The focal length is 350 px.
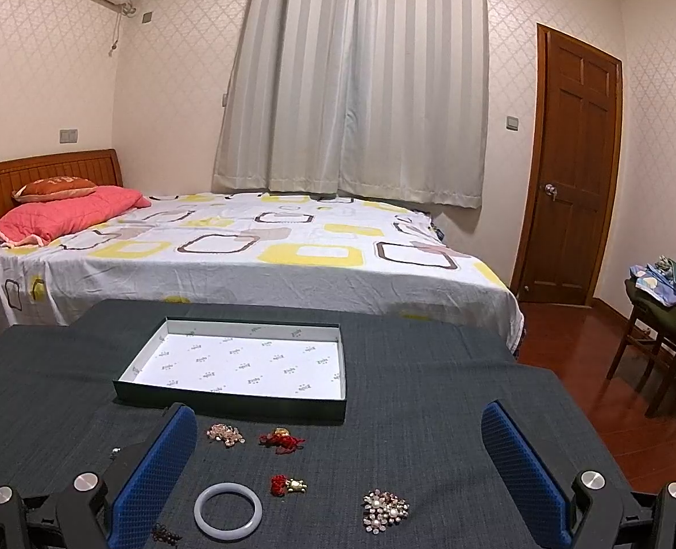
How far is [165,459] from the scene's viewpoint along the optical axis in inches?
3.16

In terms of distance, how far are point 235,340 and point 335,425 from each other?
0.27 metres

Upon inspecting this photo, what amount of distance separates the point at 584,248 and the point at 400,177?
4.990 ft

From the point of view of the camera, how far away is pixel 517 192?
2.10 meters

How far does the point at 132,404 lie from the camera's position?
1.329 ft

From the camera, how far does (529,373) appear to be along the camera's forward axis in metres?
0.54

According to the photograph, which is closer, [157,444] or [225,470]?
[157,444]

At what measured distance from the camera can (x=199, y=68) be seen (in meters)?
1.93

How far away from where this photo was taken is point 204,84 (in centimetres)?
196.6

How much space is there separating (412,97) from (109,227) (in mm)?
1738

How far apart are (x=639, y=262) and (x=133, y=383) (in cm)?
280.2

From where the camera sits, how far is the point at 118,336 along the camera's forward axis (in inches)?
22.40

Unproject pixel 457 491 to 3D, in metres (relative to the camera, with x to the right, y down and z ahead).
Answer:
(0.131, 0.233, 0.313)

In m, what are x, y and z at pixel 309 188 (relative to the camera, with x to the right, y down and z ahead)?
(-0.168, -0.519, 2.079)

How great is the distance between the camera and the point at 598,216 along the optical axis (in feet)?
6.82

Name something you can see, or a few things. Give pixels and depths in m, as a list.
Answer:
- closed door (573,170): 1.984 m
- pearl brooch (384,508): 0.290 m

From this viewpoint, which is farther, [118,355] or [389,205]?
[389,205]

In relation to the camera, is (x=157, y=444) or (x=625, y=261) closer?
(x=157, y=444)
